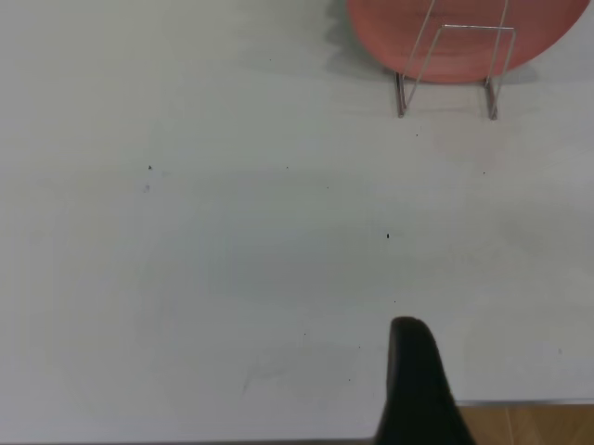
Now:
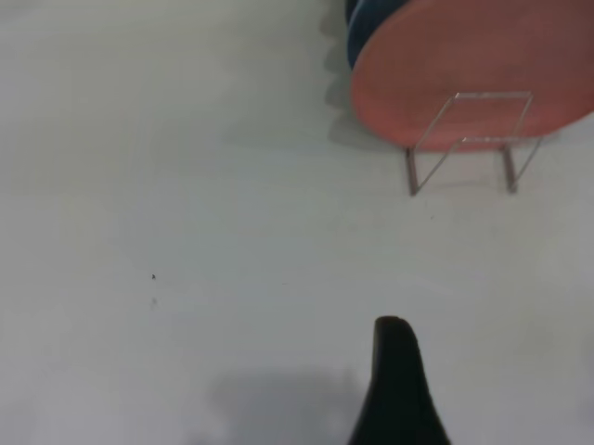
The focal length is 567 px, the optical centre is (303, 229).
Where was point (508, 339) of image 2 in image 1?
[486, 242]
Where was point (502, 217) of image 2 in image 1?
[484, 139]
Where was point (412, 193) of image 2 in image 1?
[400, 114]
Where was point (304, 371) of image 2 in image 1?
[287, 258]
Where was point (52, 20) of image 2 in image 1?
out of view
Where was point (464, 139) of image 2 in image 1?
[450, 70]
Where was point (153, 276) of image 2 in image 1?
[149, 168]
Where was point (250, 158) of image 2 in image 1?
[251, 79]
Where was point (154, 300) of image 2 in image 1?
[147, 188]
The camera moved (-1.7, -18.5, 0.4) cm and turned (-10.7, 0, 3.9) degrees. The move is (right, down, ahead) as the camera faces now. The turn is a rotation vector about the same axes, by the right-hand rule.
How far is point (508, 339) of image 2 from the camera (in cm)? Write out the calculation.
Match in image 1: (486, 242)
Lens distortion: small
Corrected for the turn = (486, 242) rotated by (10.7, 0, -3.9) degrees = (486, 123)
Shift in y = 123 − 339 = -216 px
Pixels from centre = 123 − 229 = -106 px
Depth = (focal length × move down − pixels from centre × move ahead) ÷ shift = (567 × (-18.5) − (-106) × 0.4) ÷ (-216) = (-10489.5 − (-42.4)) ÷ (-216) = -10447.1 ÷ (-216) = 48.4 cm
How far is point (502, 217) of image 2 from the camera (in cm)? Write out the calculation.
Match in image 1: (484, 139)
Lens distortion: small
Corrected for the turn = (484, 139) rotated by (10.7, 0, -3.9) degrees = (483, 13)
Shift in y = 13 − 217 = -204 px
Pixels from centre = 13 − 229 = -216 px
Depth = (focal length × move down − pixels from centre × move ahead) ÷ shift = (567 × (-18.5) − (-216) × 0.4) ÷ (-204) = (-10489.5 − (-86.4)) ÷ (-204) = -10403.1 ÷ (-204) = 51.0 cm
